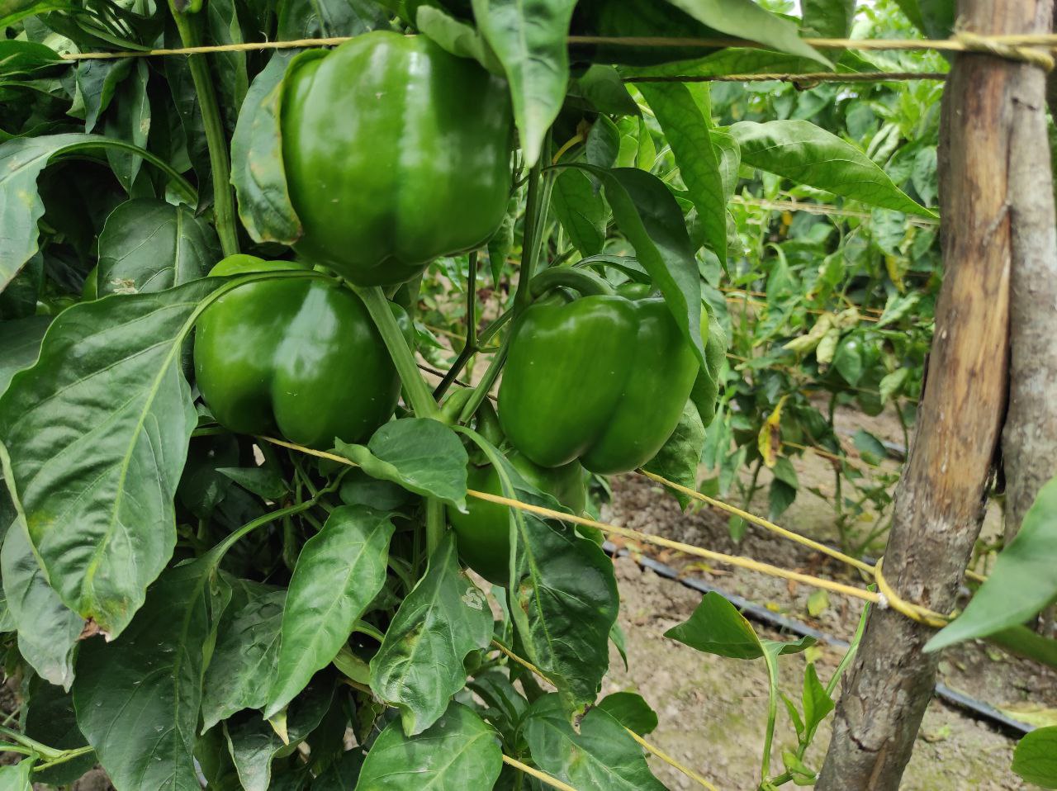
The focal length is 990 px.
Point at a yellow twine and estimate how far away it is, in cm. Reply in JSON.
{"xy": [672, 542], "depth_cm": 34.0}
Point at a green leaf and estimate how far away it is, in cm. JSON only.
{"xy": [556, 592], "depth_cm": 36.1}
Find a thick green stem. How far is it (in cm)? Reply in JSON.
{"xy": [410, 387], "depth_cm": 38.5}
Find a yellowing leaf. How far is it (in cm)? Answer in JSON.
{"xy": [772, 436], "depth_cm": 111.4}
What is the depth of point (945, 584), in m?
0.29
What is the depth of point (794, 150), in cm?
38.8
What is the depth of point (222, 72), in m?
0.39
